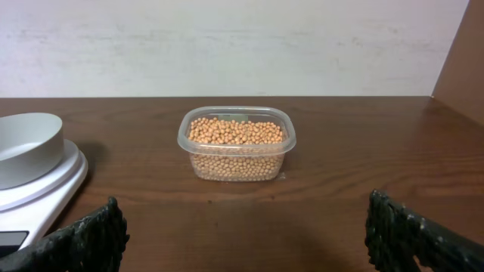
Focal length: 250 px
Q: Let's figure out how wide the tub is. (Unit: m)
A: 0.151
Q: Is the beans nearer the camera than the scale, or is it the reverse?
A: scale
